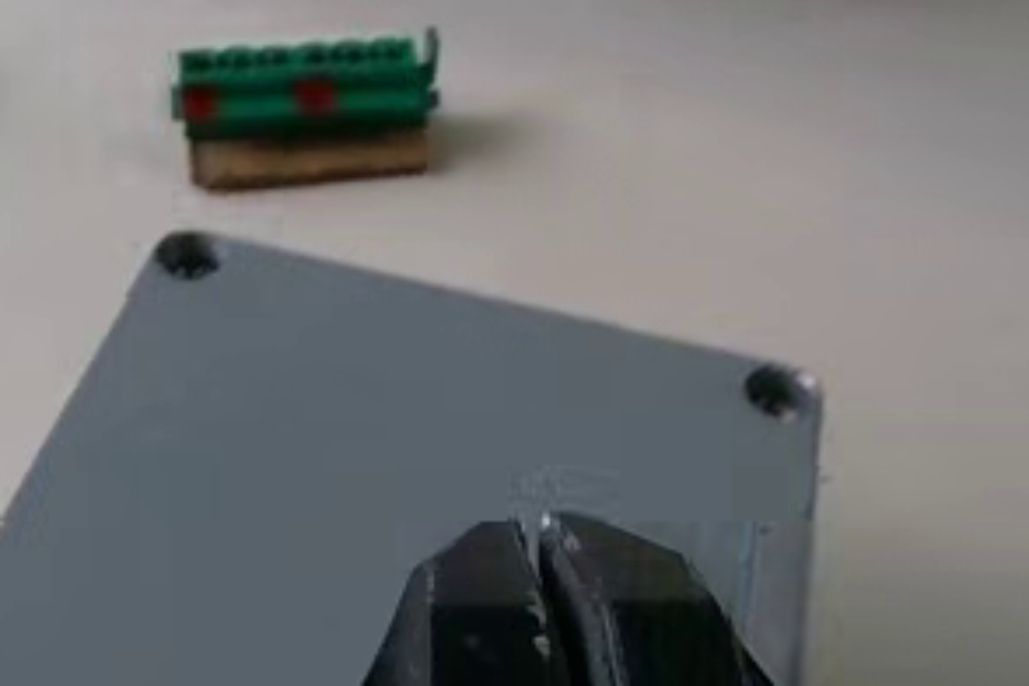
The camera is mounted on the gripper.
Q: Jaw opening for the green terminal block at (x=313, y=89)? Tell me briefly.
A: That'd be about 0.017 m.
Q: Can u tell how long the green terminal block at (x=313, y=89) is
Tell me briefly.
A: My estimate is 0.048 m.
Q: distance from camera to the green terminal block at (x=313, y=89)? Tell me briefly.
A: I'd estimate 0.249 m.
